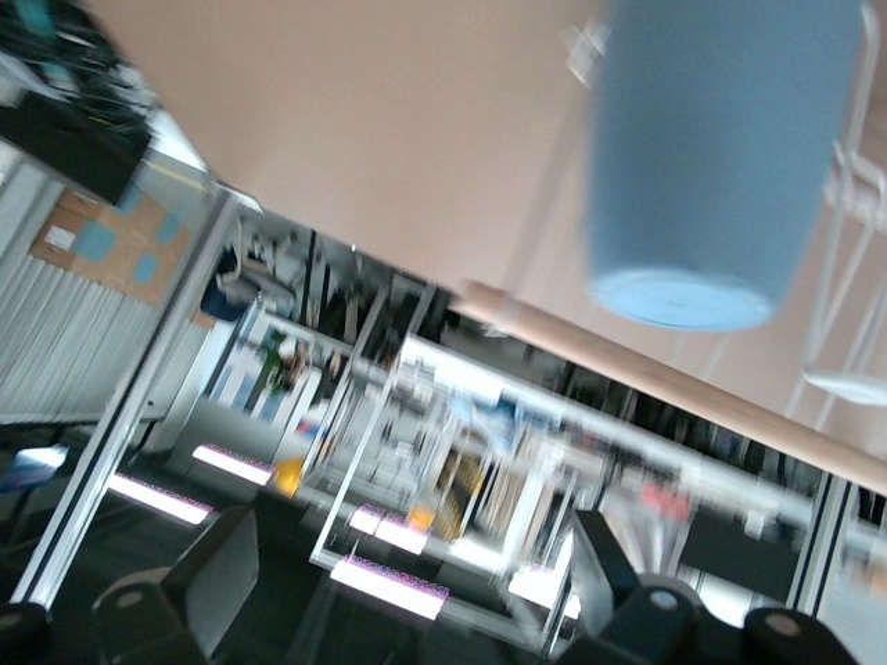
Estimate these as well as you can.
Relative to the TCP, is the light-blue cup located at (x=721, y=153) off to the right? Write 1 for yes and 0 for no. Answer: 1
